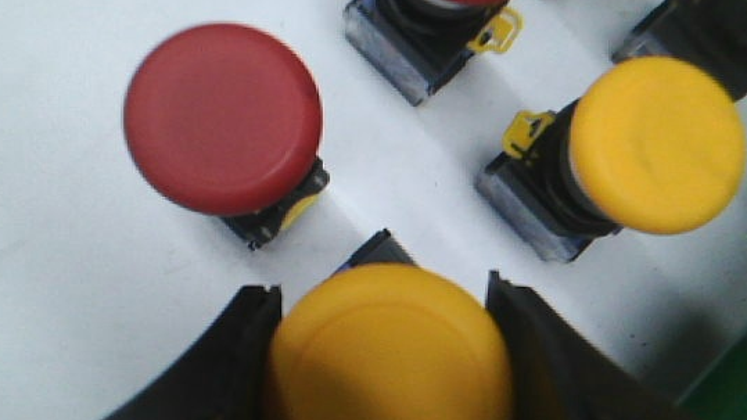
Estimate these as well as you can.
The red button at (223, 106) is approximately 3.7 centimeters in width.
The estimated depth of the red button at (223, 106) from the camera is 13.2 centimeters.
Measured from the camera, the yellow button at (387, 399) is 10.1 centimeters away.
